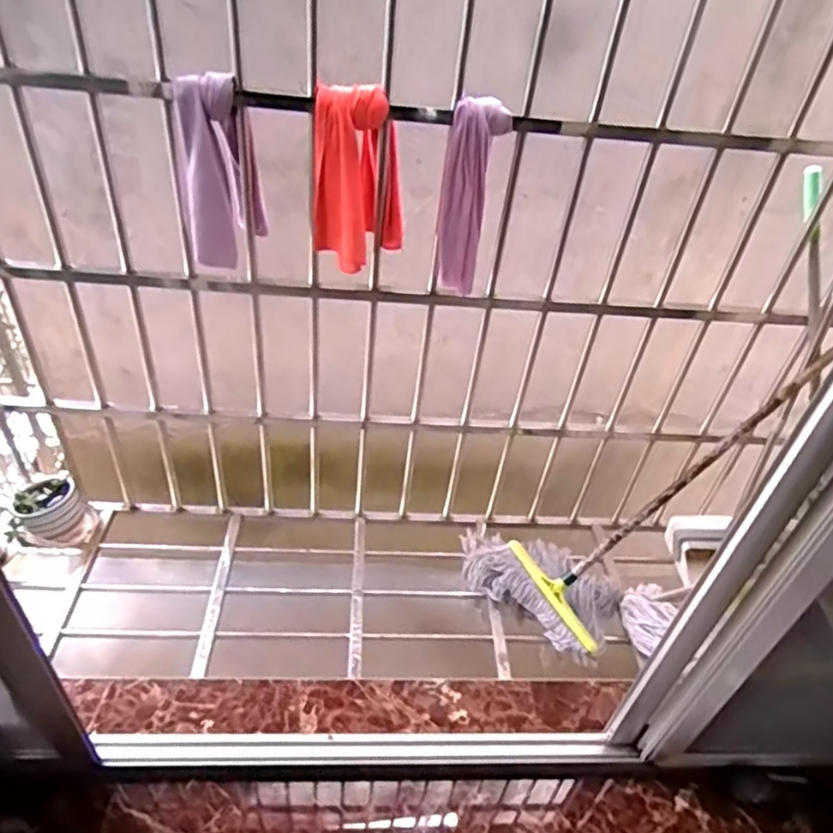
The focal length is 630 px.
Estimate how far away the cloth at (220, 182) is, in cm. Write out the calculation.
Edge pixels: (202, 74), (234, 270)
Real size ≈ 34.1 cm
Apparent size = √((234 − 202)² + (270 − 74)²) = 199 px
Distance = focal length × real size ÷ apparent size = 630 × 34.1 ÷ 199 = 108.0 cm
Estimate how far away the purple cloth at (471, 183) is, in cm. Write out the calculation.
Edge pixels: (488, 97), (441, 287)
Real size ≈ 34.8 cm
Apparent size = √((488 − 441)² + (287 − 97)²) = 196 px
Distance = focal length × real size ÷ apparent size = 630 × 34.8 ÷ 196 = 111.9 cm
